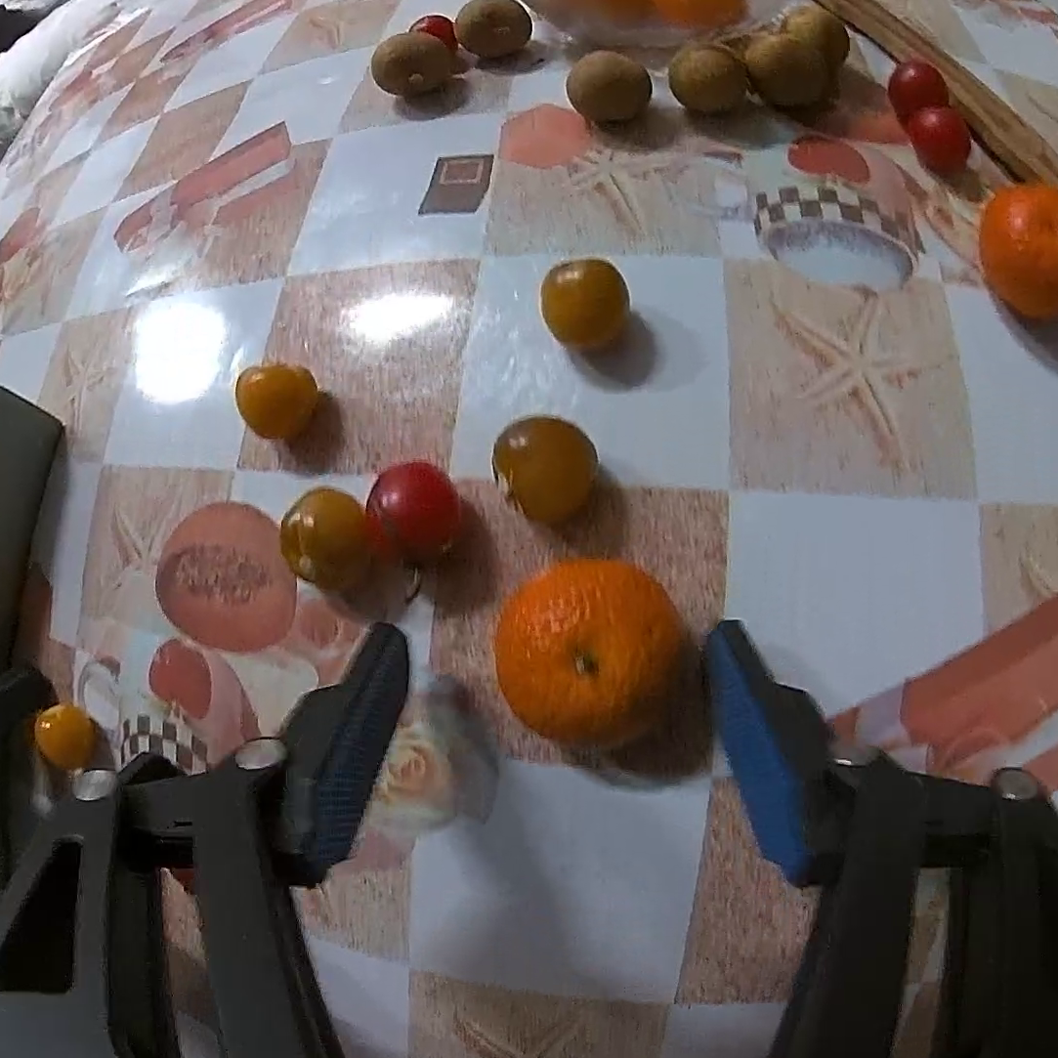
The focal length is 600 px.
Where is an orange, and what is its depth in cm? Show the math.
Location: (587, 643)
Edge pixels: (495, 642), (679, 663)
Size in pixels = √((679 - 495)² + (663 - 642)²) = 185 px
Actual size ≈ 3.4 cm
Distance = focal length × actual size / size in pixels = 600 × 3.4 / 185 = 11.0 cm
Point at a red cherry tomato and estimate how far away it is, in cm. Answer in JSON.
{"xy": [940, 136], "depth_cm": 13.4}
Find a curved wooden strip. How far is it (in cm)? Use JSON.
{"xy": [999, 127], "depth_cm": 13.5}
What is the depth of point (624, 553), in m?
0.132
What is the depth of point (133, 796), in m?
0.064
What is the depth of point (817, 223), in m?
0.147
